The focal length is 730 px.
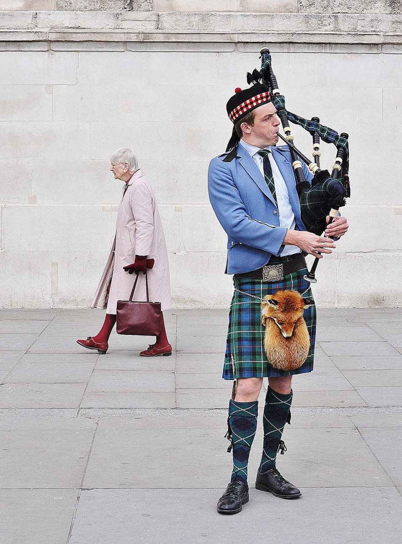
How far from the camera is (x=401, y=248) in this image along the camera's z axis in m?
9.72

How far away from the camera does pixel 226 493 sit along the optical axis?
10.9 ft

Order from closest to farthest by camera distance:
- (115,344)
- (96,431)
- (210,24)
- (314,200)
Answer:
(314,200), (96,431), (115,344), (210,24)

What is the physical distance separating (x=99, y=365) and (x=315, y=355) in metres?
1.99

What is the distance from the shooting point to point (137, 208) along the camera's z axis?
641 cm

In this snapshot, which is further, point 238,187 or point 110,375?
point 110,375

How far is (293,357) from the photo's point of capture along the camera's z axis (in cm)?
335

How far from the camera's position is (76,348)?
707 cm

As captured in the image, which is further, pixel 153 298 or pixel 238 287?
pixel 153 298

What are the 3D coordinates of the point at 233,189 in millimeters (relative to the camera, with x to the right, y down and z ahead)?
(152, -381, 3369)

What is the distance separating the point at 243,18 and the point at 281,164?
6496 millimetres

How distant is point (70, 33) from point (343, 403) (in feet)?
21.1

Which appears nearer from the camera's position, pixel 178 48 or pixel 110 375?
pixel 110 375

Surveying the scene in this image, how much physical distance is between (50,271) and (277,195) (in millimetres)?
6501

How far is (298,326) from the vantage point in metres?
3.39

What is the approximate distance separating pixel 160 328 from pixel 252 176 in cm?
336

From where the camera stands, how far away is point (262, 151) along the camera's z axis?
11.5 feet

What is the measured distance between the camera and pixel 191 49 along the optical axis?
9.47 metres

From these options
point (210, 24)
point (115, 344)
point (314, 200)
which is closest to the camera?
point (314, 200)

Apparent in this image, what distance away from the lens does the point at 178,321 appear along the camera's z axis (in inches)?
343

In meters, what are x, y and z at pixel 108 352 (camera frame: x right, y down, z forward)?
(-0.89, 0.77, 6.96)

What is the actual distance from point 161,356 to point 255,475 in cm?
307

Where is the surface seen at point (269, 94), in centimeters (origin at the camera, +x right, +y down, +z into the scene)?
(32, -84, 346)
